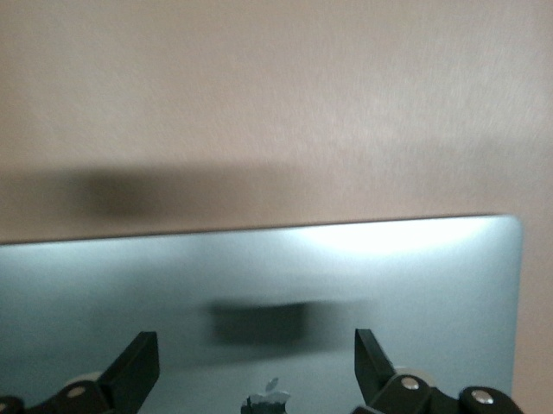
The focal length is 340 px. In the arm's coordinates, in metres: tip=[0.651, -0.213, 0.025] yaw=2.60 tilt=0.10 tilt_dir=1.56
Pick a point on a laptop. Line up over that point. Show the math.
Laptop: pixel (248, 308)
Where the gripper would land: (258, 313)
Error right in the picture ≈ -0.006 m
Error up in the picture ≈ 0.002 m
Picture right, in the arm's axes = (cos(yaw), sin(yaw)) = (cos(2.60), sin(2.60)) = (-0.857, 0.516)
Picture up, in the arm's axes = (-sin(yaw), cos(yaw)) = (-0.516, -0.857)
Move = error right · picture right + error up · picture up = -0.006 · (-0.857, 0.516) + 0.002 · (-0.516, -0.857) = (0.004, -0.005) m
Target = tip + move = (0.651, -0.213) + (0.004, -0.005) = (0.655, -0.218) m
Length of the move = √(0.004² + (-0.005)²) = 0.006 m
Lined up before moving (within 0.02 m)? 0.006 < 0.02, so yes
